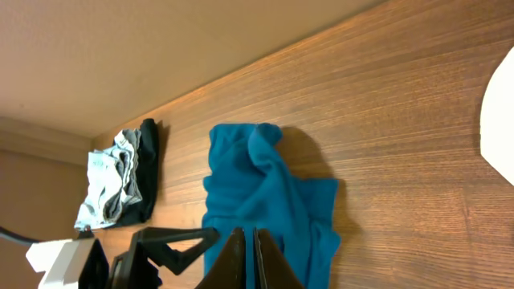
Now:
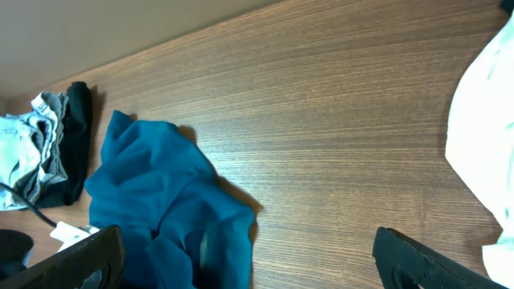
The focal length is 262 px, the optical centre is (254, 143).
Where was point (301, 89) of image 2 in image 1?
[338, 107]
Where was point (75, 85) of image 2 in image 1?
[146, 121]
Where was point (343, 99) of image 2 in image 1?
[377, 111]
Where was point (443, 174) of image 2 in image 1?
[482, 171]
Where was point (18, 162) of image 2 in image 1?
[104, 187]
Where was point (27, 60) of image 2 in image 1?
[110, 105]
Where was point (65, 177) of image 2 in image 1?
[140, 198]
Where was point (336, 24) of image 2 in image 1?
[365, 48]
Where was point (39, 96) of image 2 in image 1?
[121, 133]
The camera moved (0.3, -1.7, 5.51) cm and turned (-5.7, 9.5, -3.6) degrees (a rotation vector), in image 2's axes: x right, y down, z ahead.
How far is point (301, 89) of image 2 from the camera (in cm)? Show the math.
Same point in image 1: (338, 107)
Lens distortion: small
Corrected for the turn = (338, 107) rotated by (5.7, -9.5, 3.6) degrees = (296, 86)
Shift in x = 296 − 301 = -5 px, too small to triangulate
Depth by eye ≈ 35.2 cm
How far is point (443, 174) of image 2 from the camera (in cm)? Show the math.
Same point in image 1: (482, 171)
Lens distortion: small
Corrected for the turn = (482, 171) rotated by (5.7, -9.5, 3.6) degrees = (412, 154)
Shift in x = 412 − 443 = -31 px
Pixels from centre = 412 − 254 = 158 px
Depth = (focal length × move right − pixels from centre × move ahead) ÷ shift = (262 × 0.3 − 158 × 5.51) ÷ (-31) = (78.6 − 870.58) ÷ (-31) = -791.98 ÷ (-31) = 25.5 cm
